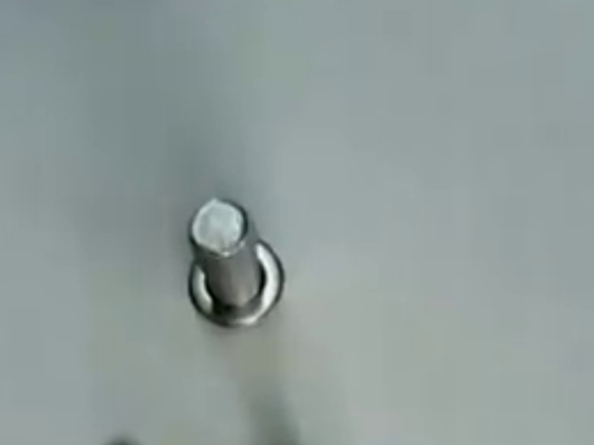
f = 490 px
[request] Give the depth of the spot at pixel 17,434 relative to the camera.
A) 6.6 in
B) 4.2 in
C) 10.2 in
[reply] A
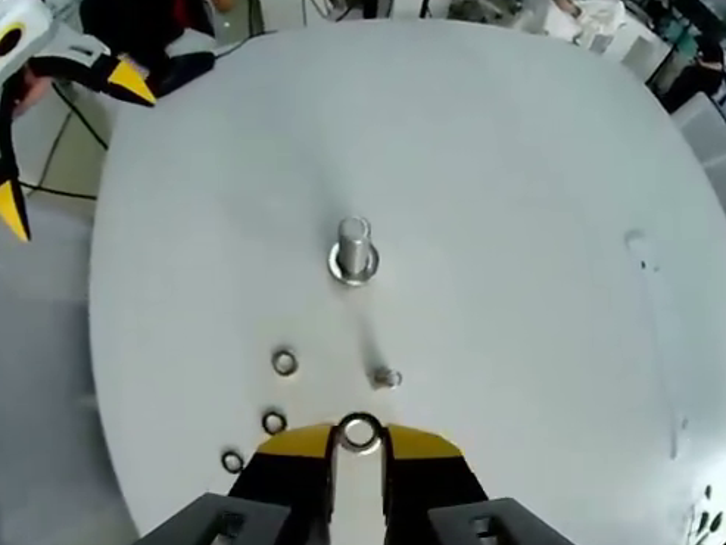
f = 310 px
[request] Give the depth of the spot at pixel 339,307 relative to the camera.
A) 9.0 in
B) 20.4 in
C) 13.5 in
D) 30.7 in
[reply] A
